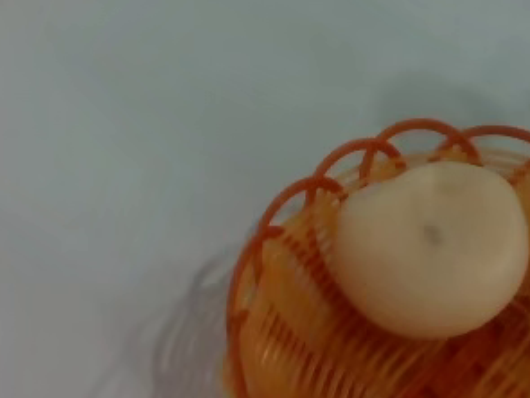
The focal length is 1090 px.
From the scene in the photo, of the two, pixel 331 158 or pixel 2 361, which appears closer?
pixel 2 361

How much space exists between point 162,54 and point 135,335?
0.436ft

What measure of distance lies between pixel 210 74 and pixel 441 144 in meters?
0.10

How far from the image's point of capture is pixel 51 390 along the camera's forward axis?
319mm

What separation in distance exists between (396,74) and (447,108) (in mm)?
27

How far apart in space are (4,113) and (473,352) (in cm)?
18.1

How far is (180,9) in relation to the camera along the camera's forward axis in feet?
1.47

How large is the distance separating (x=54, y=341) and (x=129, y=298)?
0.03 metres

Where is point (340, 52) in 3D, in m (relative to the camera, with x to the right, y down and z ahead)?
(0.032, -0.062, 0.458)

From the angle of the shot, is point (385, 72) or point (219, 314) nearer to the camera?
point (219, 314)

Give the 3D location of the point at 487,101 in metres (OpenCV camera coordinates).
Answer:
(0.095, -0.042, 0.463)

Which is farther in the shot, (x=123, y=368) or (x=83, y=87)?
(x=83, y=87)

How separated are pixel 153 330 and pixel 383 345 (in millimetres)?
75

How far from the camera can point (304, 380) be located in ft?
1.11

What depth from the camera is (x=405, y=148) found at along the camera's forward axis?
1.404 feet

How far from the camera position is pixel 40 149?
1.242ft

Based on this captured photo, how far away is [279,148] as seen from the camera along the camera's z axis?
1.346 feet

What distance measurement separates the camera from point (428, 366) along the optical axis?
1.168 ft

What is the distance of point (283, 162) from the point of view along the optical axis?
1.331ft

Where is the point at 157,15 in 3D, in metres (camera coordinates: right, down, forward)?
(-0.044, -0.075, 0.443)

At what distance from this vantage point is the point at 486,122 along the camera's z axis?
0.45 m
